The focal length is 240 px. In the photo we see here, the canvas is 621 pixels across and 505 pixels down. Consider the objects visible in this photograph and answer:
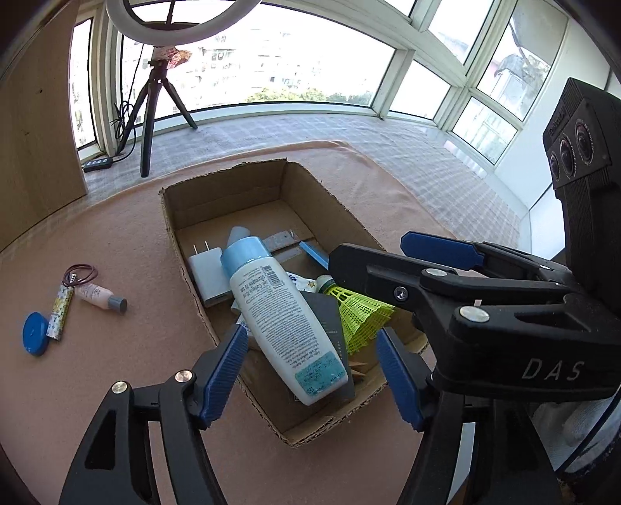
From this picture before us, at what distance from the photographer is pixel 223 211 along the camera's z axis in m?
0.278

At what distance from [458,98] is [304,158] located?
134.0 centimetres

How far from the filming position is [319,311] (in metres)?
0.203

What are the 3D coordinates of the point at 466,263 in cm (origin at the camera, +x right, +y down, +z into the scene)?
(9.9, -0.1, 13.1)

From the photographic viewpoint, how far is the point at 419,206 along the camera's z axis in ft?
1.402

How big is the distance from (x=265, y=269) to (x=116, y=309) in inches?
6.27

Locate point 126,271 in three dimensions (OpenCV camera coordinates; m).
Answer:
(-0.205, 0.007, 0.206)

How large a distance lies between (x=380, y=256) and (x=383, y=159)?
0.532m

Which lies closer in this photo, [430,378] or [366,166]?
[430,378]

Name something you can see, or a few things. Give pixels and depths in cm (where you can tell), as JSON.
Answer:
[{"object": "small pink bottle", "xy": [99, 297]}, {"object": "blue lid", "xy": [36, 333]}, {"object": "white lotion bottle", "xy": [280, 311], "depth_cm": 16.6}, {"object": "cardboard box", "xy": [229, 194], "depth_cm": 26.8}, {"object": "white charger", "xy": [208, 272], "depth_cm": 20.4}]

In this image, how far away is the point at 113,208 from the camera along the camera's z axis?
244 mm

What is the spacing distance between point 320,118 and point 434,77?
2.705ft

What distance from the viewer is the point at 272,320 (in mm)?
161

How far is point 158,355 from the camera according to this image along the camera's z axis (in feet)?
0.568

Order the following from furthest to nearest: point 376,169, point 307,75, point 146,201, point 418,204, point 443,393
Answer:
point 307,75
point 376,169
point 418,204
point 146,201
point 443,393

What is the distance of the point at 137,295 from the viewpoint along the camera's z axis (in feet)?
0.647

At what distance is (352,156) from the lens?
18.59 inches

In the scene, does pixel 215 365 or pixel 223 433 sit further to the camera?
pixel 223 433
